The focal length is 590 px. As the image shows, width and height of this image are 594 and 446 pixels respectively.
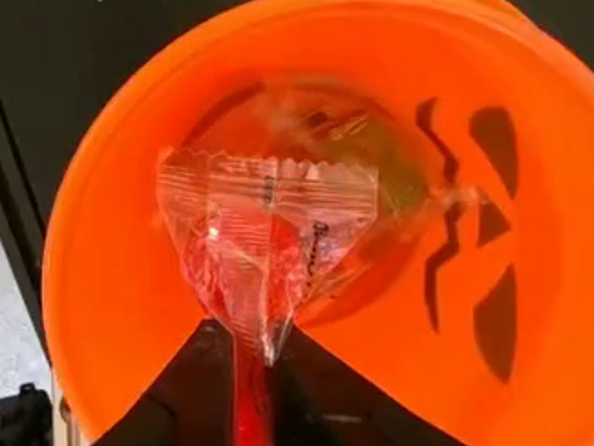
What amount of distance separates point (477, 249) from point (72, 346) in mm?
148

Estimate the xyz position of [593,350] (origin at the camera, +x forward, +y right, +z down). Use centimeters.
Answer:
(16.0, 7.2, 3.2)

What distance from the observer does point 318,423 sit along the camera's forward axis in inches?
2.73

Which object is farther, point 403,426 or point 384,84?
point 384,84

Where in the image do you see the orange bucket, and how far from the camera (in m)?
(562,234), 0.178 m

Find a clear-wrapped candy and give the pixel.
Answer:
[264,222]

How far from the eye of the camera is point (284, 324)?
0.096 metres

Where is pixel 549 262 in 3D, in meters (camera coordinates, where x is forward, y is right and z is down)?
(0.185, 0.071, 0.012)

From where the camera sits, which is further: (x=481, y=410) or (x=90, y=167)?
(x=481, y=410)

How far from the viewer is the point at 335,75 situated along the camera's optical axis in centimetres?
22.6

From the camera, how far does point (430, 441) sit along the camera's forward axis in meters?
0.064

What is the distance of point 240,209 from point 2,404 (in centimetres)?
42.8

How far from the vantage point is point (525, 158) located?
185 mm

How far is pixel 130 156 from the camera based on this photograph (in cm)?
14.5

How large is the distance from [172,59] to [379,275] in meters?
0.161

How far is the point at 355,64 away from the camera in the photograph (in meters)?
0.215

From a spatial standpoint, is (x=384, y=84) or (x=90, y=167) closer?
(x=90, y=167)

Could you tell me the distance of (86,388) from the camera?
0.142m

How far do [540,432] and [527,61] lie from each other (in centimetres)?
9.3
